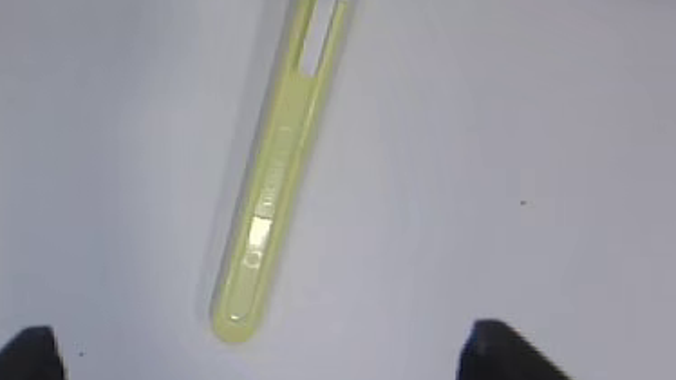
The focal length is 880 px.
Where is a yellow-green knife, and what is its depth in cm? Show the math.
Location: (319, 17)
Edge pixels: (256, 139), (307, 153)
Span in pixels = sqrt((307 - 256)^2 + (153 - 139)^2) = 53 px
Physical span: about 1.6 cm
Depth = focal length * physical span / span in pixels = 880 * 1.6 / 53 = 26.6 cm
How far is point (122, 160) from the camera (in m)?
0.284
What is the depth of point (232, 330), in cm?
29.0
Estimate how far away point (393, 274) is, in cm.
29.4
